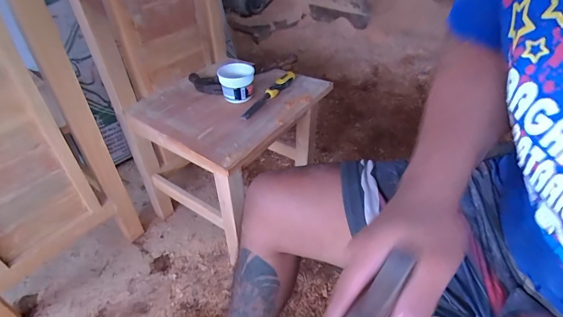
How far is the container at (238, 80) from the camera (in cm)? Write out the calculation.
Endpoints: (235, 62), (235, 103)
Physical size ≈ 10.9 cm
Size in pixels = 103 − 62 = 41 px
Focal length ≈ 320 px
Depth = focal length × physical size / size in pixels = 320 × 10.9 / 41 = 85.1 cm
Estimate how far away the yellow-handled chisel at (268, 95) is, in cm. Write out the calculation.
Endpoints: (241, 117), (294, 73)
Physical size ≈ 18.4 cm
Size in pixels = √((294 − 241)² + (117 − 73)²) = 69 px
Depth = focal length × physical size / size in pixels = 320 × 18.4 / 69 = 85.3 cm
